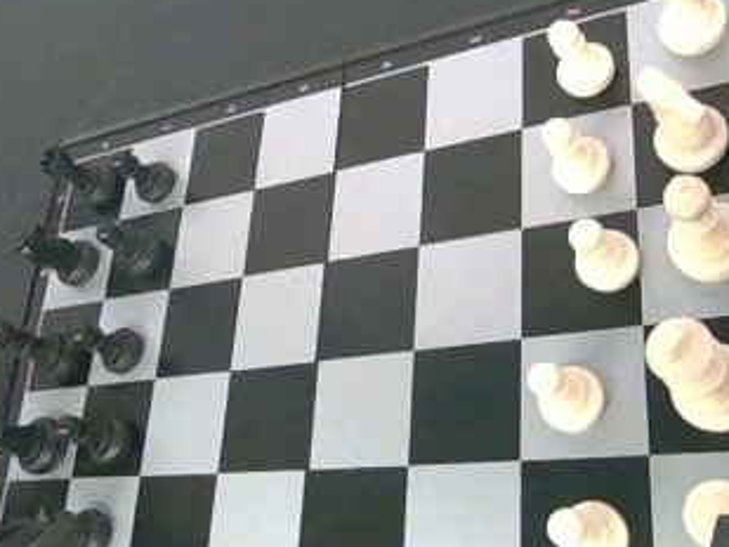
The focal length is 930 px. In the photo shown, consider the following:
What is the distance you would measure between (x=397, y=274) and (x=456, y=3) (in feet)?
0.347

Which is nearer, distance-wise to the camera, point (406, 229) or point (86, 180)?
point (406, 229)

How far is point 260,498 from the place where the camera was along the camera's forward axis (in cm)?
26.4

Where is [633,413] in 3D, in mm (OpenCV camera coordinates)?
(63, 33, 217)

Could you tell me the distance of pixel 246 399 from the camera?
0.918 feet

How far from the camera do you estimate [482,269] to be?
0.829 ft

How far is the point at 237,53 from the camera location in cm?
36.7

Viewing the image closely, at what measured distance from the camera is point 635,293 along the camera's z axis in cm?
22.7

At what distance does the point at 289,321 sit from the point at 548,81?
0.344 feet

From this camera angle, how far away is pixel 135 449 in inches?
11.69

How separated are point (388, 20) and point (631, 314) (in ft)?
0.507

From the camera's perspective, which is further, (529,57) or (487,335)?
(529,57)

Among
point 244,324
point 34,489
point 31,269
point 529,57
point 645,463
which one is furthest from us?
point 31,269

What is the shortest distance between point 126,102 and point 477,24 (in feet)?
0.571

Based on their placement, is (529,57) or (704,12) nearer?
(704,12)

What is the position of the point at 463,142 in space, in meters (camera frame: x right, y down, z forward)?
(0.029, -0.039, 0.272)

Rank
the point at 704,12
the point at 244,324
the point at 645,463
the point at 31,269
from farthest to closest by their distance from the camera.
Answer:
the point at 31,269, the point at 244,324, the point at 704,12, the point at 645,463

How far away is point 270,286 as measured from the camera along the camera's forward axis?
292 mm

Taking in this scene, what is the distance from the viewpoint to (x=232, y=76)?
36.2 centimetres

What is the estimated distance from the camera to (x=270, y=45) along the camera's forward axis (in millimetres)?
357

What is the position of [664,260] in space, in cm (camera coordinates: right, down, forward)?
(7.4, -0.3, 22.6)

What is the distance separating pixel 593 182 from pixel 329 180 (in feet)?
0.293

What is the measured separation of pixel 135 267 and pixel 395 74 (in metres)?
0.111
